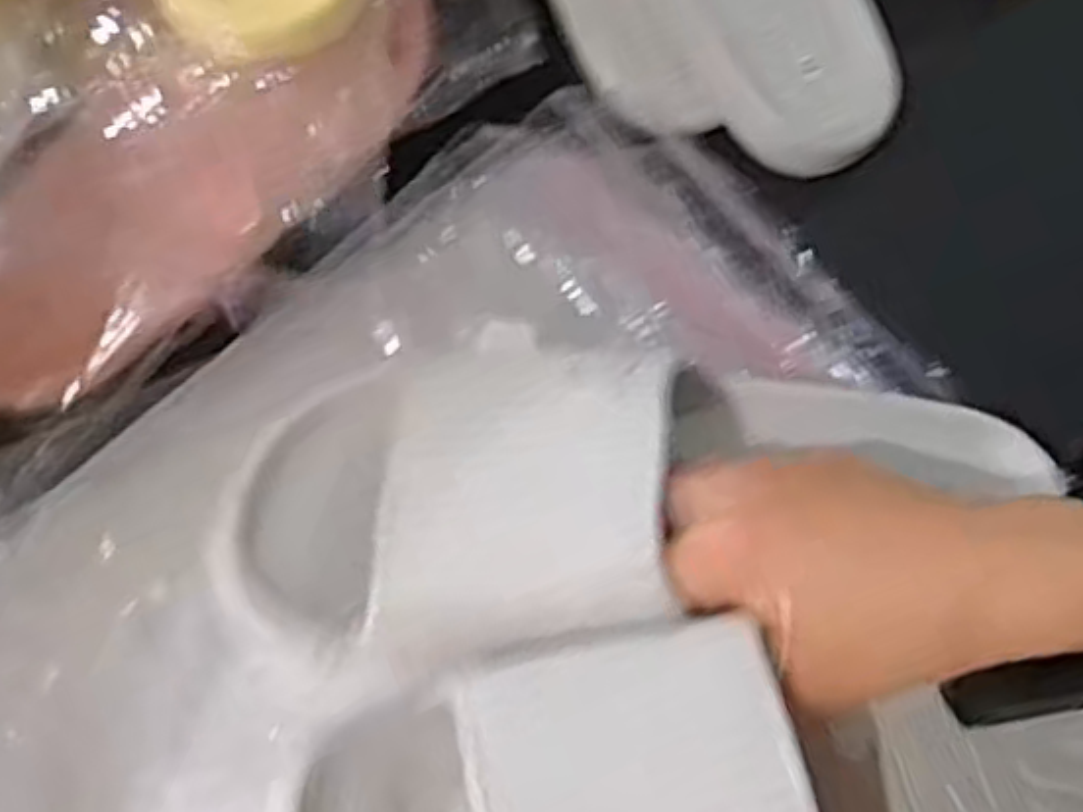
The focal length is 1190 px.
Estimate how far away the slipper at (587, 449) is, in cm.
38.9
